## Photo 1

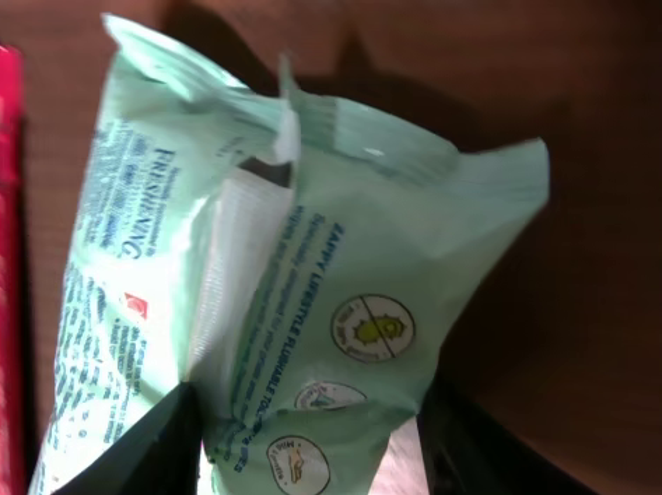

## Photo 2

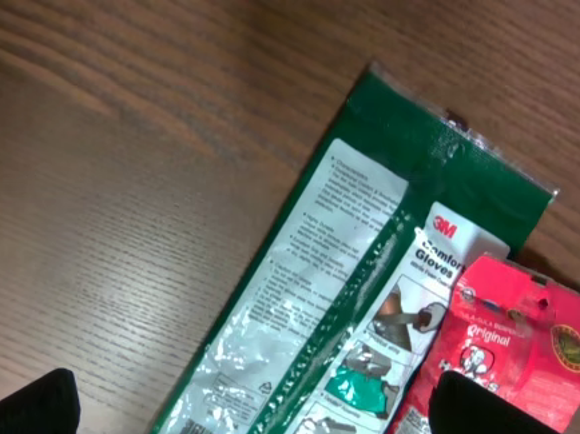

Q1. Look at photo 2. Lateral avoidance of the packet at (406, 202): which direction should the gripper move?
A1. left

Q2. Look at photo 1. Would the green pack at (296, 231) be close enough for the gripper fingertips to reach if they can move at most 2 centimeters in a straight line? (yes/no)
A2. no

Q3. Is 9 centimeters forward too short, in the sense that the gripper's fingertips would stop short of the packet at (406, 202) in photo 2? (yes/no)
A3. yes

